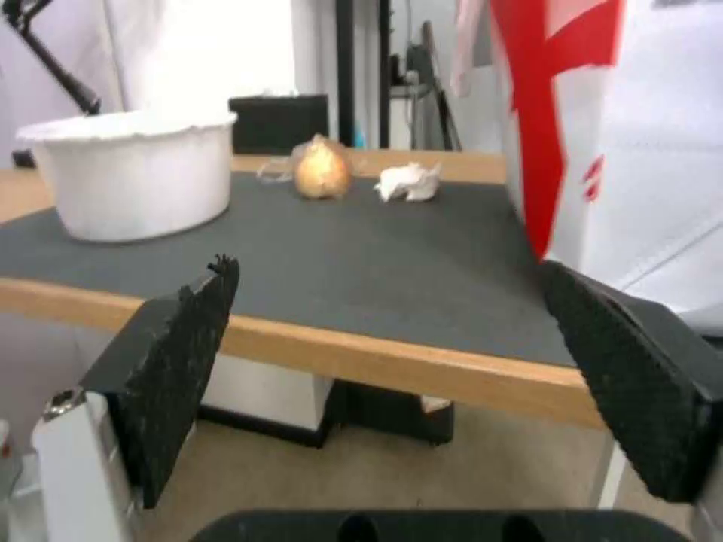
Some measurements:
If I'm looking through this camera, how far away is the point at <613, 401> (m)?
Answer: 0.091 m
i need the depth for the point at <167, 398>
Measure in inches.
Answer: 3.3 in
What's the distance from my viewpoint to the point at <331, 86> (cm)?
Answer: 117.1 cm
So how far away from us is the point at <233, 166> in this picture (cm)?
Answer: 78.2 cm
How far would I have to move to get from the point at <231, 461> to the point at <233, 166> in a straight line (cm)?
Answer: 79.9 cm
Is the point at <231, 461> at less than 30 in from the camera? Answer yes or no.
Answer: no
